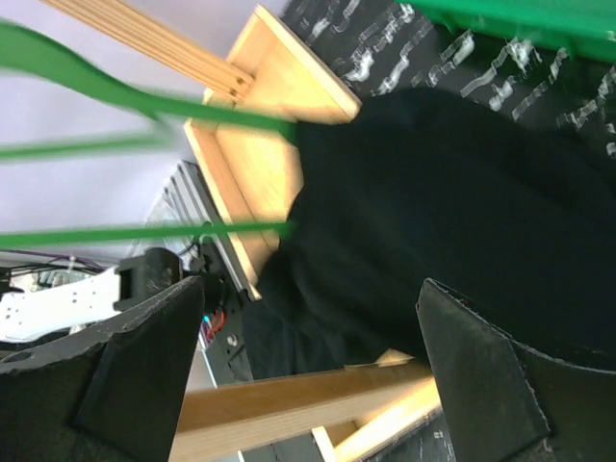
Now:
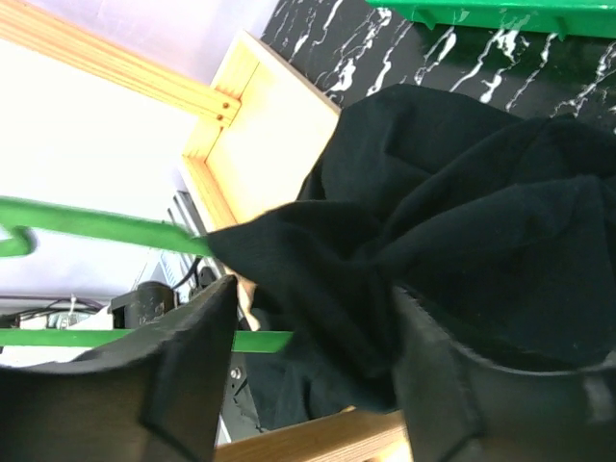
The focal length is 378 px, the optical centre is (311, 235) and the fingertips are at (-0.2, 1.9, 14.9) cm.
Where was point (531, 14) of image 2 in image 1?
[544, 30]
